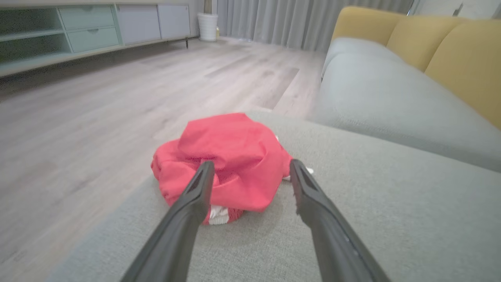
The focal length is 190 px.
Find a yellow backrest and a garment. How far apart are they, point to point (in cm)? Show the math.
Yellow backrest: pixel (420, 32), depth ≈ 138.4 cm
Garment: pixel (225, 139), depth ≈ 21.5 cm
Gap across the image ≈ 159.0 cm
Depth gap = 138.4 - 21.5 = 116.9 cm
Distance = √(gap across the image² + depth gap²) = √(159.0² + 116.9²) = 197.3 cm
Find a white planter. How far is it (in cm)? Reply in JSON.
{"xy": [208, 18], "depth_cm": 282.7}
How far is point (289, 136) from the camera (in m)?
0.354
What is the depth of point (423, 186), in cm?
26.2
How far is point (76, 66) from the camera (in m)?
1.621
